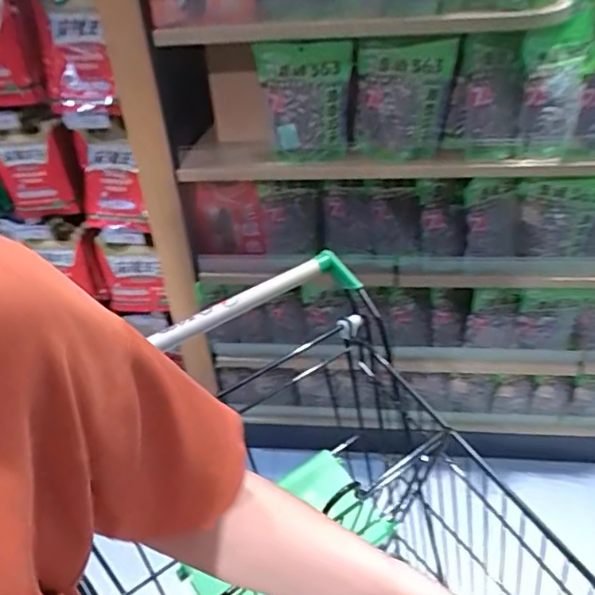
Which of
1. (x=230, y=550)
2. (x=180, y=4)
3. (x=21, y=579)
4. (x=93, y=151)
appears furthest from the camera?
(x=93, y=151)

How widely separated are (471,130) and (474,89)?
0.271 feet

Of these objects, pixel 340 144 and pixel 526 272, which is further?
pixel 526 272

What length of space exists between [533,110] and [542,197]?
185mm

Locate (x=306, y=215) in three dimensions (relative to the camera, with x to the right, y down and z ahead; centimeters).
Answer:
(2.1, -19.2, 126.2)

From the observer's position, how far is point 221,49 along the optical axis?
1.103 m

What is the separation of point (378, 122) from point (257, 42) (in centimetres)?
27.3

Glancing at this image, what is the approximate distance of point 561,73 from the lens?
3.475ft

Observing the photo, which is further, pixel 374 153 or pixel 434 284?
pixel 434 284

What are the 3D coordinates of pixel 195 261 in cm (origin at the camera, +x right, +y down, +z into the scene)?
(-24.0, -8.5, 127.2)

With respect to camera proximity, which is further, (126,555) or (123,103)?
(123,103)

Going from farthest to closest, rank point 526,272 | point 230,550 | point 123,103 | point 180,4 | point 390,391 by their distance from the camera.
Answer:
point 526,272 → point 123,103 → point 180,4 → point 390,391 → point 230,550

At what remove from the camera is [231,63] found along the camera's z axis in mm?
1099

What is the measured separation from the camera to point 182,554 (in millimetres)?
404

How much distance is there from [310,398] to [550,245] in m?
0.745

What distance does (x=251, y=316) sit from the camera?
140.4cm

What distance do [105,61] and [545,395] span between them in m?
1.357

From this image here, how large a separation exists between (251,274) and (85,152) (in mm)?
547

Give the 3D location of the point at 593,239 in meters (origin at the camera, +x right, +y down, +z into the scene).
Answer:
(0.645, -0.127, 1.179)

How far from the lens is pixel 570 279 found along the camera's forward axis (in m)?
1.220

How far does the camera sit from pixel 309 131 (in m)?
1.086

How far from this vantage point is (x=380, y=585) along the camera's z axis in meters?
0.390

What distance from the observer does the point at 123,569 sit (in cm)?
67.7
